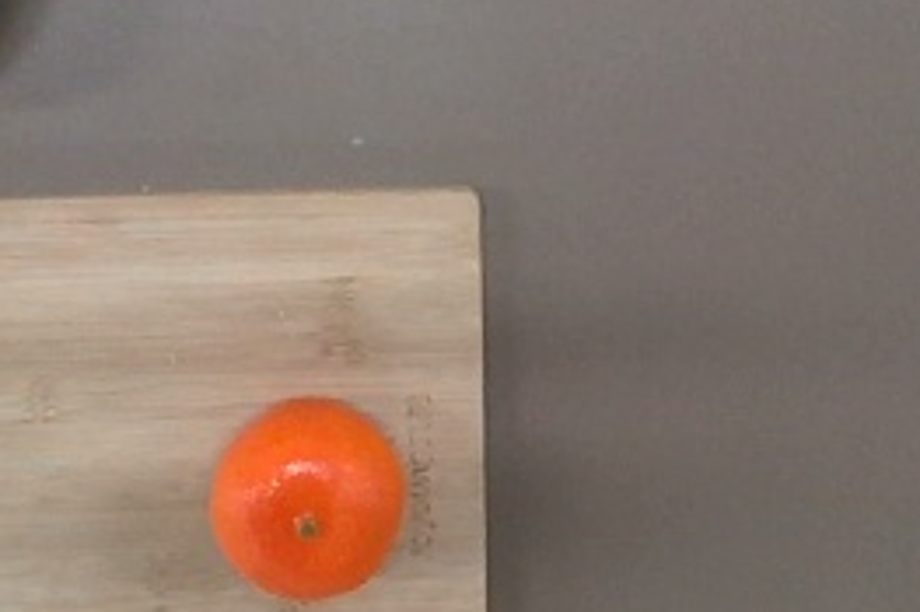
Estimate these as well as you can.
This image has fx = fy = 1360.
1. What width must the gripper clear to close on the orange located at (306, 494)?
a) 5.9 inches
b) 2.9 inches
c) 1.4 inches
b) 2.9 inches
